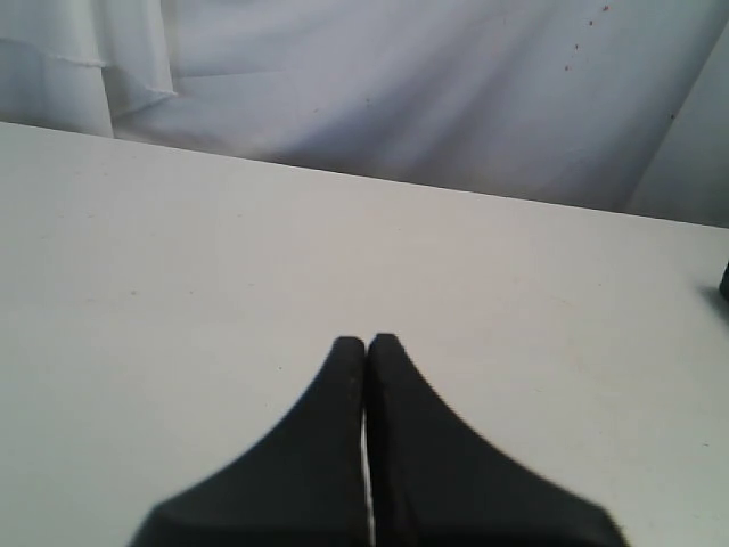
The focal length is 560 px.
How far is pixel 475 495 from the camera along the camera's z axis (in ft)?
0.20

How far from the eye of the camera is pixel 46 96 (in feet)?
2.49

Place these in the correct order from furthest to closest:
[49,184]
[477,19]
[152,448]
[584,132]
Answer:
[584,132] → [477,19] → [49,184] → [152,448]

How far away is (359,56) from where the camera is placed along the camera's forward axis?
798mm

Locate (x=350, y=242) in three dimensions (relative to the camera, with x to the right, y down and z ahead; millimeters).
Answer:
(-12, -6, 556)

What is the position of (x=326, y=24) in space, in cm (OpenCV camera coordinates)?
(-5.0, -30.9, 77.8)

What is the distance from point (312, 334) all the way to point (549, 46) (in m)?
0.60

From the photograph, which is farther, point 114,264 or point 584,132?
point 584,132

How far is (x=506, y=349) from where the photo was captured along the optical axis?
447 millimetres

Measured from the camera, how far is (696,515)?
0.34m

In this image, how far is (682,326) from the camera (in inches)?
20.21

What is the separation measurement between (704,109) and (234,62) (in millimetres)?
699

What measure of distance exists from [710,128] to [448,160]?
1.289 feet

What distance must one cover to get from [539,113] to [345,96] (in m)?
0.30

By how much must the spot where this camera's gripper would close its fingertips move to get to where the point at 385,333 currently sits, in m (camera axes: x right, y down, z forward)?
(0.017, 0.035, 0.318)

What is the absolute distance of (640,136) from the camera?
34.94 inches

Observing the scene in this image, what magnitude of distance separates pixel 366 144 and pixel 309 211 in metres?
0.29

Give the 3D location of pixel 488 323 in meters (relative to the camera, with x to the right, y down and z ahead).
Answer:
(0.106, 0.063, 0.473)

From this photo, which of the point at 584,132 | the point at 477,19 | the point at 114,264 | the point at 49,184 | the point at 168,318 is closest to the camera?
the point at 168,318

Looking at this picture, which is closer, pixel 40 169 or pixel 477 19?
pixel 40 169

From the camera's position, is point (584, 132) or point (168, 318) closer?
point (168, 318)

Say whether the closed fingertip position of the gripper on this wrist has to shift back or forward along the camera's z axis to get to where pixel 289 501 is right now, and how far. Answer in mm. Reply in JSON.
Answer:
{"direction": "back", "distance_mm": 62}

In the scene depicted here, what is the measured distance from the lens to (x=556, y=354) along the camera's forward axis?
45.0cm

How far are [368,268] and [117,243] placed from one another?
223 millimetres

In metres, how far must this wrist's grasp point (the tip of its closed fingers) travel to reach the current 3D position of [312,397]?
0.03

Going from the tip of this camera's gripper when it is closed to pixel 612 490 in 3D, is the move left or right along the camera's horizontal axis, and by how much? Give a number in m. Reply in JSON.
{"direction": "right", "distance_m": 0.150}

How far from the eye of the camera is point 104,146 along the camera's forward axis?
0.67 meters
